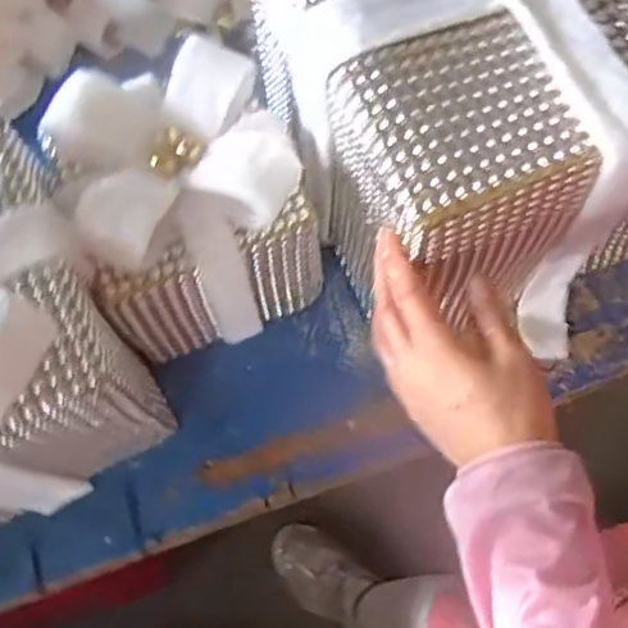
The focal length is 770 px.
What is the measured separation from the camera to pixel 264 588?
1.362 m

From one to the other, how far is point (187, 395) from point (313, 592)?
683 millimetres

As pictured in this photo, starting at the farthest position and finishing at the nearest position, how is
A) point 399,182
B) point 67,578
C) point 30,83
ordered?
point 30,83, point 67,578, point 399,182

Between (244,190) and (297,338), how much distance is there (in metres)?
0.197

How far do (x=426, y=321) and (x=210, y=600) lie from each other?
1039mm

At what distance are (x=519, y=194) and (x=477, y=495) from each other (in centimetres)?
16.1

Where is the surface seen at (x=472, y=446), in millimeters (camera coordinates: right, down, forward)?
(83, 70, 404)

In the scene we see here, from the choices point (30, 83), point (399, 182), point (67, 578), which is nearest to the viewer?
point (399, 182)

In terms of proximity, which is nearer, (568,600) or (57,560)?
(568,600)

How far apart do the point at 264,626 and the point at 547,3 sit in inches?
46.09

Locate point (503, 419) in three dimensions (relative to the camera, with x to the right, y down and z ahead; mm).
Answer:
(97, 54, 392)

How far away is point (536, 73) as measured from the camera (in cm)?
43.0

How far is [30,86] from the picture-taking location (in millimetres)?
764

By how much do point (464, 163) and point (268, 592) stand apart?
1.119 m

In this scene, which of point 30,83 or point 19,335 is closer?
point 19,335

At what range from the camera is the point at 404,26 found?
1.423ft

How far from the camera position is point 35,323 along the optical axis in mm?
417

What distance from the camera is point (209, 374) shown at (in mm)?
649

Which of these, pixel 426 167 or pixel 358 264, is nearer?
pixel 426 167

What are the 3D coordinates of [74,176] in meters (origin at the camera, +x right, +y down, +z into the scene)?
(-0.169, -0.098, 0.547)

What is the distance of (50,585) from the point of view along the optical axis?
2.011ft

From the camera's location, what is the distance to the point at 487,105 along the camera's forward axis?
16.69 inches

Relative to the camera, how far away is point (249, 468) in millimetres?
624
